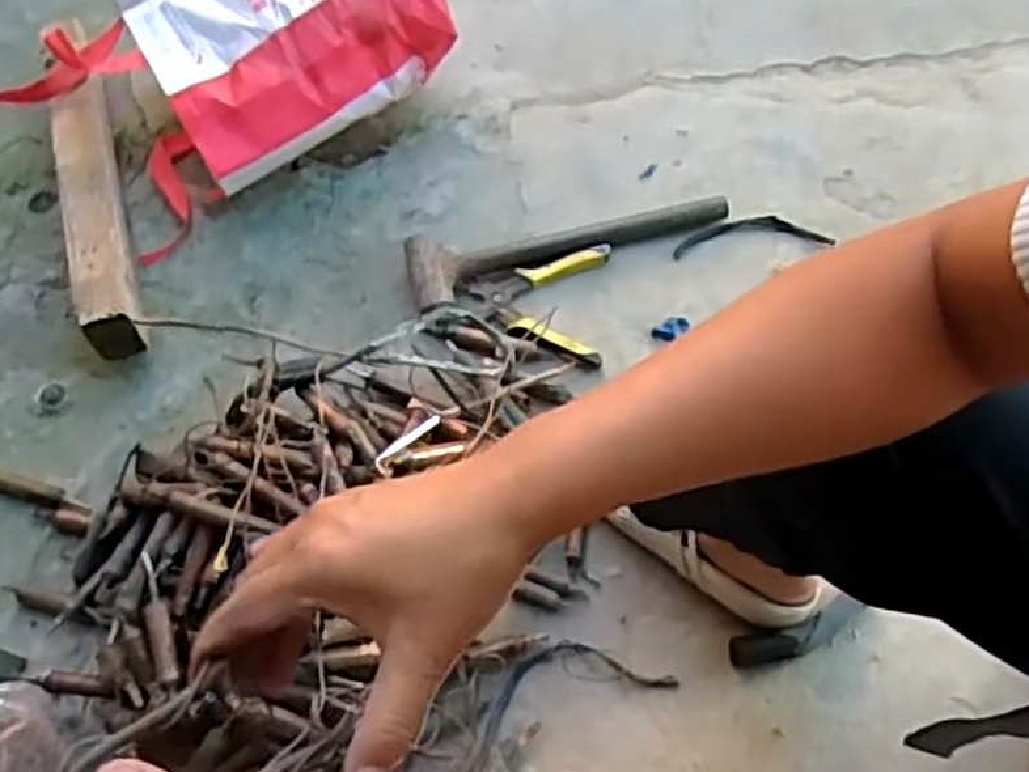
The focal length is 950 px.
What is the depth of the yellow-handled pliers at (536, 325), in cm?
102.5
